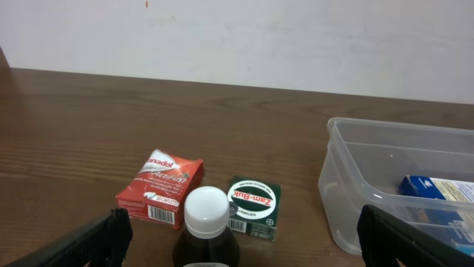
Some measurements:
Give the distance from the end effector fingertips to the dark bottle near (206, 247). [centimetres] Reply in plain English. Answer: That's about 8.4 centimeters.
3.4 centimeters forward along the gripper axis — would that still leave it short of the white cap near (206, 205)? Reply YES or NO. Answer: YES
How much farther forward along the gripper's axis is the red box near (152, 199) than the fingertips (centimetres)? Reply in plain English. Answer: Something like 12.6 centimeters.
With respect to the gripper, is the white cap near (206, 205) located on the left or on the right? Reply in plain English. Answer: The answer is left.
How far forward until the jaws are level with the green Zam-Buk box near (254, 195) (centimetres)? Reply in plain English. Answer: 14.9 centimeters in the pointing direction.
